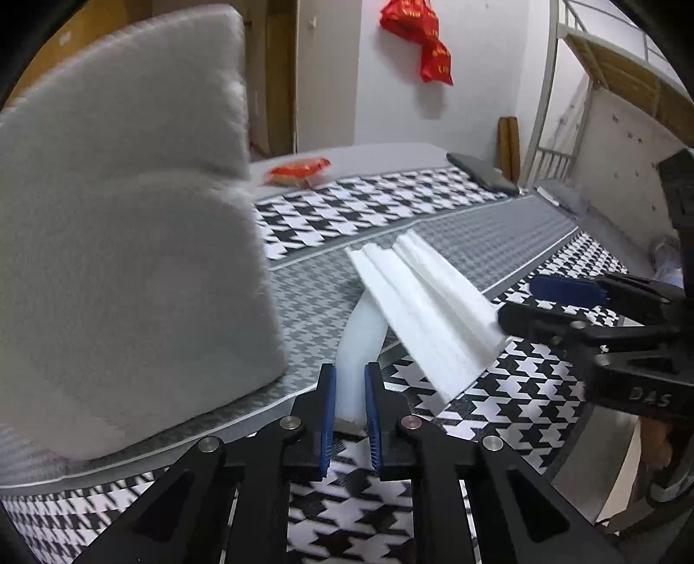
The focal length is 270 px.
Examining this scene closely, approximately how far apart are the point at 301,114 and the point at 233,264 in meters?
1.998

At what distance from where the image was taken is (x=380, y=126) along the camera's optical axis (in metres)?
1.186

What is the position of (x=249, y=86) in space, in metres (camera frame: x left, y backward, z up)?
(1.211, -2.294, 2.617)

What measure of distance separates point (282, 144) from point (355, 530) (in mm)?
2920

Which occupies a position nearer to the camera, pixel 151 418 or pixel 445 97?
pixel 151 418

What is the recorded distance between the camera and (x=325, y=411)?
0.088 meters

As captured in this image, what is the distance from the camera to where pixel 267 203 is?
28.3cm

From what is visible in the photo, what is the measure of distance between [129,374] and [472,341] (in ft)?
0.558

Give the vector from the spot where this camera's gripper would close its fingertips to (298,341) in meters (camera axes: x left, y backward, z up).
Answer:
(0.031, -0.032, 0.010)

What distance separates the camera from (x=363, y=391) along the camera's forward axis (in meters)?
0.126

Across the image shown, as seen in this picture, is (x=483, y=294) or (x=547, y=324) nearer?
(x=547, y=324)

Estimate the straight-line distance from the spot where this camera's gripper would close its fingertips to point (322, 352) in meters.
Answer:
0.032

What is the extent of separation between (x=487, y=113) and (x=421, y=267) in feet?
6.861

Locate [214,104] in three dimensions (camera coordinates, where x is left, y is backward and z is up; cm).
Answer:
(3.3, -4.5, 4.8)

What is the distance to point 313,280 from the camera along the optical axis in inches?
7.86

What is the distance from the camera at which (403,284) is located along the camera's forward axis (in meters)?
0.162

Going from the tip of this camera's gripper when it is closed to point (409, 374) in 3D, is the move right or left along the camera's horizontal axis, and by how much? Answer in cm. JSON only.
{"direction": "right", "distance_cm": 3.6}

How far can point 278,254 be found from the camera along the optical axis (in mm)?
220

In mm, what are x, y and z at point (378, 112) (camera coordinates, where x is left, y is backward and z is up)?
(-154, -1125, 981)

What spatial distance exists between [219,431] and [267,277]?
3.56 inches

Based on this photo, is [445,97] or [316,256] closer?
[316,256]

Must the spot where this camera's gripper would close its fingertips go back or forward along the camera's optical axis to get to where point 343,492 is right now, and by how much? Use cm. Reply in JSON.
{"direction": "back", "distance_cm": 2.7}

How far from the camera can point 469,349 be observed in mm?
142

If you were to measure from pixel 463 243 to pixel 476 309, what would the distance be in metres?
0.119

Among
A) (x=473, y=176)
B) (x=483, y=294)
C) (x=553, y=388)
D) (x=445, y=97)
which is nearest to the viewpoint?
(x=553, y=388)

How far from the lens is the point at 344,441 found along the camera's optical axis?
122mm

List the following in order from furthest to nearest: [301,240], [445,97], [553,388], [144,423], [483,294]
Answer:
1. [445,97]
2. [301,240]
3. [483,294]
4. [553,388]
5. [144,423]
